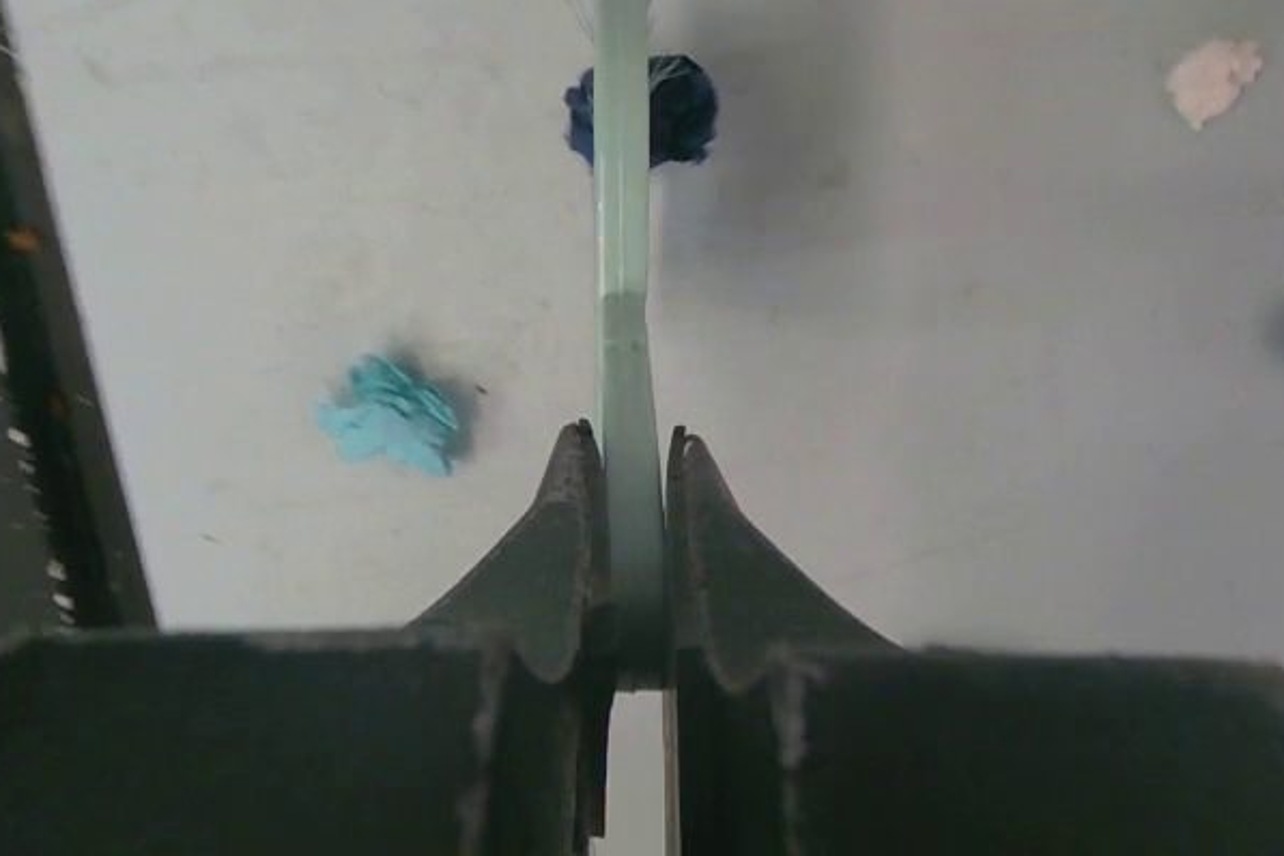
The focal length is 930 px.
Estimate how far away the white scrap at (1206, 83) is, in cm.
31.9
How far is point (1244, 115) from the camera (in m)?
0.345
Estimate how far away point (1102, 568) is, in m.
0.401
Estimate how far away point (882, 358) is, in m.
0.358
